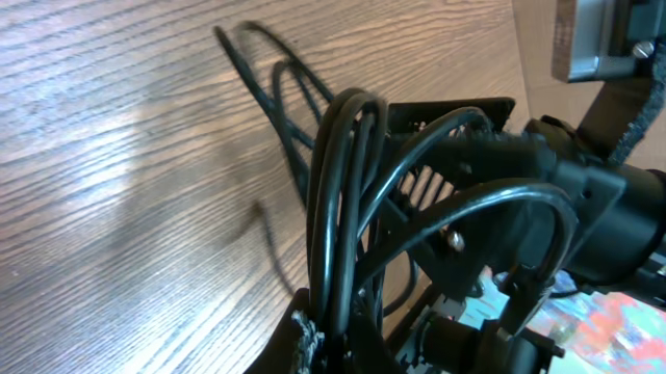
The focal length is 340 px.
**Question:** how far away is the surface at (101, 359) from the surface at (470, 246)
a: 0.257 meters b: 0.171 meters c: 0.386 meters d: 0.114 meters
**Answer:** a

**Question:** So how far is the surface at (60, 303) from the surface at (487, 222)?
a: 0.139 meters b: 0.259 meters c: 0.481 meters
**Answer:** b

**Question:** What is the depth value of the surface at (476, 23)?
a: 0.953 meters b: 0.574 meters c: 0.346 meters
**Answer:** b

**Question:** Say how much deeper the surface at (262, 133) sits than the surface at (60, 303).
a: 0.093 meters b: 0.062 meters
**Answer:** a

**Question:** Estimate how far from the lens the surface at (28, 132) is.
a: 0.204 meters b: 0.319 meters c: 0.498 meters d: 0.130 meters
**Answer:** a

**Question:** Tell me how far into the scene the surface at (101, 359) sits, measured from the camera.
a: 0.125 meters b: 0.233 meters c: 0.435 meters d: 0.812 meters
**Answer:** b

